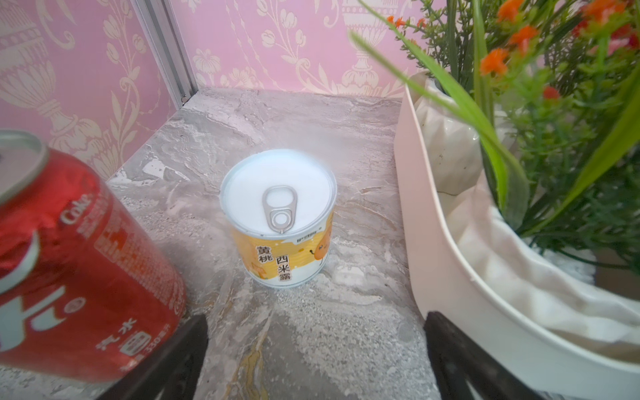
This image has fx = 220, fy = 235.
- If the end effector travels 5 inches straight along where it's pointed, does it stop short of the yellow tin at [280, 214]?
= nope
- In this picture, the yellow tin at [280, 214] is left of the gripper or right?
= left
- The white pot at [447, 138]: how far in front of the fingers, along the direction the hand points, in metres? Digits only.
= 0.13
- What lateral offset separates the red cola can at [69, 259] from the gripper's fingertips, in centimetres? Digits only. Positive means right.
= -8
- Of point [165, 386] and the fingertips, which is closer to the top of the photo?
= the fingertips
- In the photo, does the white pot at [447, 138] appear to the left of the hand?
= nope
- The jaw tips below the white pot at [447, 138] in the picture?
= yep
